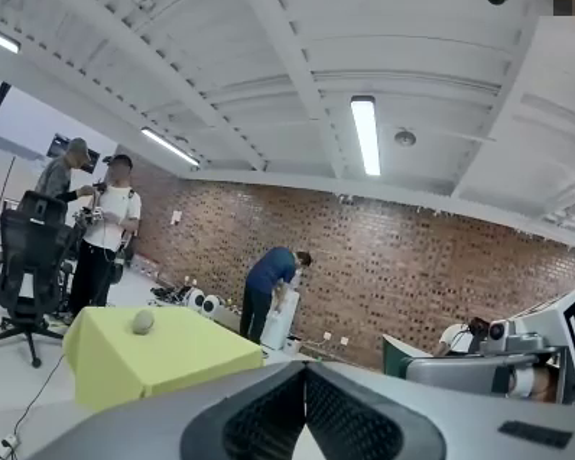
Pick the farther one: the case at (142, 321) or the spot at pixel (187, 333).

spot at pixel (187, 333)

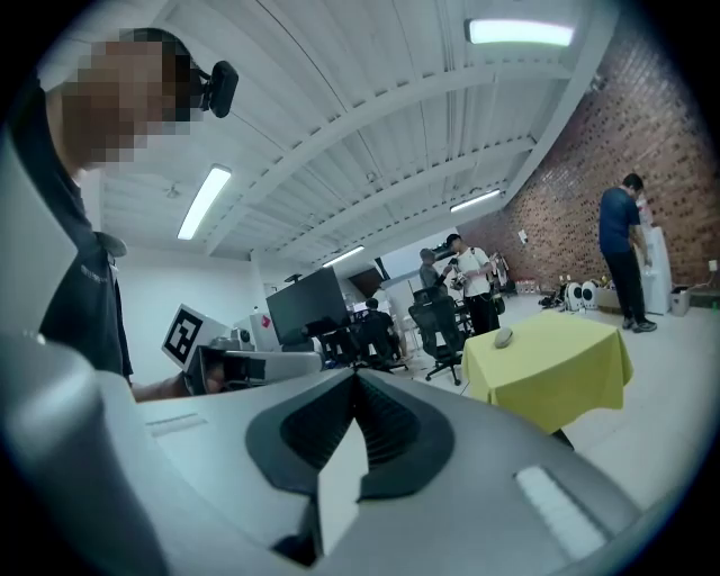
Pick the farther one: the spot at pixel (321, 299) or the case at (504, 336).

spot at pixel (321, 299)

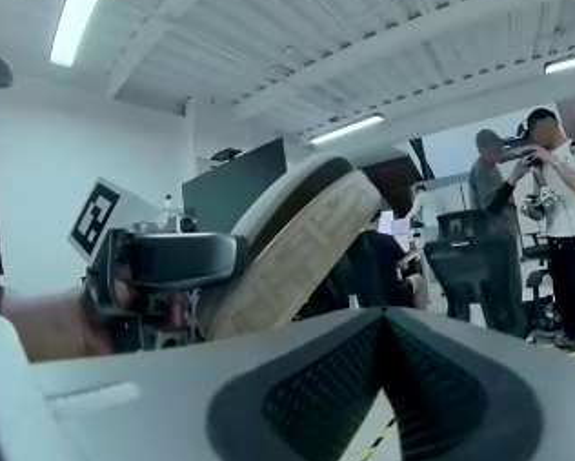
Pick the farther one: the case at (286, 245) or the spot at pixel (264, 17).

spot at pixel (264, 17)

